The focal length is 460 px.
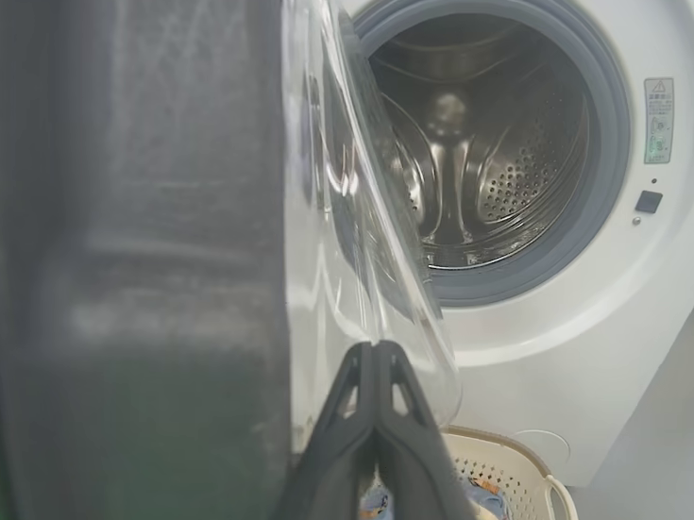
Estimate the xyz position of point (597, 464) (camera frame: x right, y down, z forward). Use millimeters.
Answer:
(332, 273, 590)

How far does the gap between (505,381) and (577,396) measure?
9.0cm

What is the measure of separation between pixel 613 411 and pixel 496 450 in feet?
0.496

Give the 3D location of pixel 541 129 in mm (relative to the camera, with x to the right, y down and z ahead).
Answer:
(180, -121, 424)

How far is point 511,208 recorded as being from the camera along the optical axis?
0.471 m

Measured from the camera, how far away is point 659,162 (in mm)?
408

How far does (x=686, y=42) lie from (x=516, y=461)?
462 mm

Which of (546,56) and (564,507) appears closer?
(546,56)

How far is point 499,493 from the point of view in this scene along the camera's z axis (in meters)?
0.545

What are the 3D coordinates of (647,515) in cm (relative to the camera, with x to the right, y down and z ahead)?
(41.8, 35.9, 60.6)

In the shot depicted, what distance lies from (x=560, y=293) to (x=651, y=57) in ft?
0.790

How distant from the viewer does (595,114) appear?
1.302 ft

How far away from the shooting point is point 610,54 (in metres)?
0.376

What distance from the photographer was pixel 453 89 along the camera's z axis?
434mm

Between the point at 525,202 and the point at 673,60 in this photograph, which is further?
the point at 525,202

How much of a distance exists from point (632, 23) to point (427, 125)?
191mm

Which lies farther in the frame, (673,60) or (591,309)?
(591,309)

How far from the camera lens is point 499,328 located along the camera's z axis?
0.525 meters

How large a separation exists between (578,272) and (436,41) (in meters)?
0.272

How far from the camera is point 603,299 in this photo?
0.480m

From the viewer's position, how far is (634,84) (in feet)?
1.249
